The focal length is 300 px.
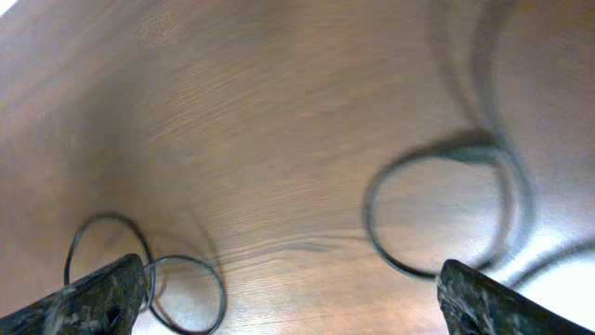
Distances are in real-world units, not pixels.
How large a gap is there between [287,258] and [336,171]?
0.11 meters

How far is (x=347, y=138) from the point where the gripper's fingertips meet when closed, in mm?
209

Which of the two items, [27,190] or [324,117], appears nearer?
[324,117]

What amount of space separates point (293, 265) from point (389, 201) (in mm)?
127

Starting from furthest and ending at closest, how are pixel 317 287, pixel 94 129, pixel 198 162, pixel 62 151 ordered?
pixel 62 151
pixel 94 129
pixel 198 162
pixel 317 287

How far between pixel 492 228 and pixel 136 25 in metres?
0.42

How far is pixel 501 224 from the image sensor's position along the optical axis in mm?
258

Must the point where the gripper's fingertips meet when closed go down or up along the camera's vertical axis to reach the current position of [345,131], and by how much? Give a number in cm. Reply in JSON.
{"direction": "up", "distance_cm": 6.8}

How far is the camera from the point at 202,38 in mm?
320

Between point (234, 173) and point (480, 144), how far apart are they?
239 mm

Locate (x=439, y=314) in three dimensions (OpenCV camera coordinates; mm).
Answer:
(139, 144, 290)

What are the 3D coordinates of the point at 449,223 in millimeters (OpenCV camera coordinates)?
(140, 52, 272)

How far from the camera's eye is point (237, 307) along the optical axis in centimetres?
36.9

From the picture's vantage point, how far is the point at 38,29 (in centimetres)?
39.5

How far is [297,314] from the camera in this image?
1.123 ft

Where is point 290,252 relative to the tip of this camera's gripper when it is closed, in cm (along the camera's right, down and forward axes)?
(-0.5, 6.0, 23.6)

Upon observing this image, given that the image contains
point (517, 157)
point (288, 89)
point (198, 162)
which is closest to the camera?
point (517, 157)

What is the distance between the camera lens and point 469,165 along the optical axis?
258 mm

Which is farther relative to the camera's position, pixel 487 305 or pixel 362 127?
pixel 362 127

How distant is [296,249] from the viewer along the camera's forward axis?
32.8 cm

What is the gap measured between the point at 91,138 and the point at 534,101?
487 mm

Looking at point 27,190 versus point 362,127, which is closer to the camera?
point 362,127

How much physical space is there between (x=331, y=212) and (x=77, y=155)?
0.36 m

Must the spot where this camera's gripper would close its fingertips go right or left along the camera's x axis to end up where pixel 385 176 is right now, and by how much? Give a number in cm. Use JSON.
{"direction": "right", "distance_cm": 8.5}

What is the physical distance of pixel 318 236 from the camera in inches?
12.46

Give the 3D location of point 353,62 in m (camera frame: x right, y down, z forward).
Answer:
(0.053, -0.094, 0.274)

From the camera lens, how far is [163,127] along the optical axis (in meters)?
0.36
